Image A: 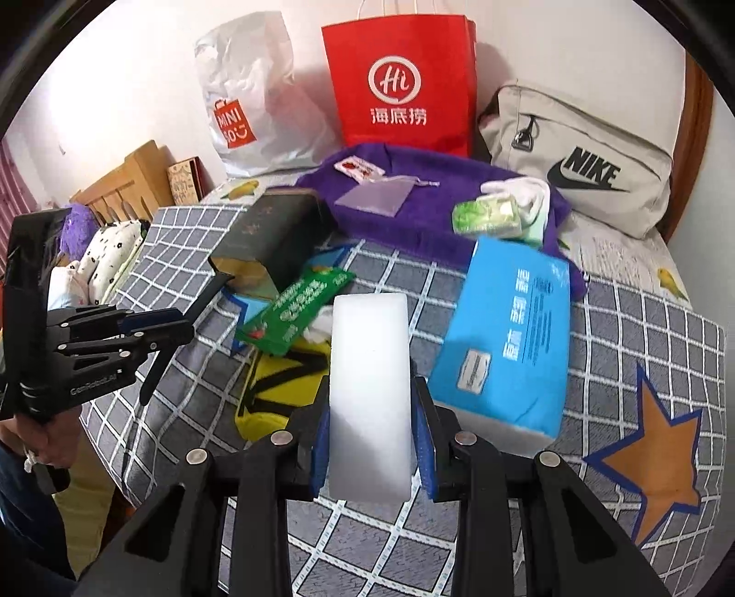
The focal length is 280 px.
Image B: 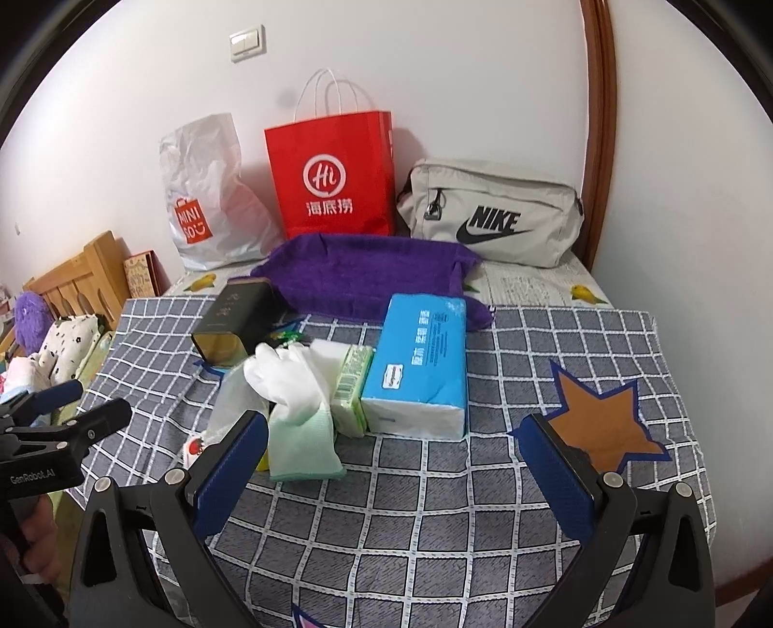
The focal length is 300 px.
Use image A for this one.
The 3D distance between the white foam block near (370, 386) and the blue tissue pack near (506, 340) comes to 0.11 metres.
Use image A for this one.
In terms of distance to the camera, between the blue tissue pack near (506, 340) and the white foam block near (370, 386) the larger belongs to the blue tissue pack.
